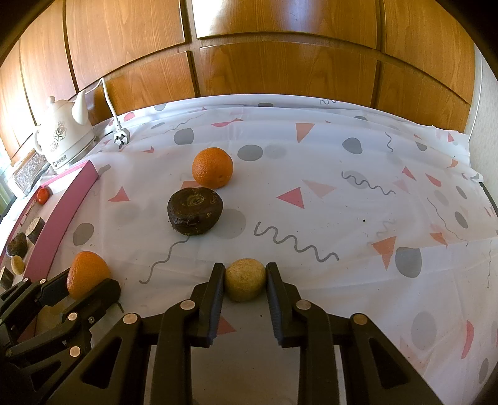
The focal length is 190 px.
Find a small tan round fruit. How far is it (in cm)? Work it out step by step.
Pixel: (245, 279)
Endpoints: (245, 258), (245, 302)
Apparent size = 302 - 258 = 44 px
Real size ≈ 2.6 cm
Depth = focal length · real size / apparent size = 190 · 2.6 / 44 = 11.2 cm
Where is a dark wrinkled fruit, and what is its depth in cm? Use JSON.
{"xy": [195, 215], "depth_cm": 13.5}
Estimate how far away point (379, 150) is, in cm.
20.6
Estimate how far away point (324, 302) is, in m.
0.103
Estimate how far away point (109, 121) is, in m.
0.354
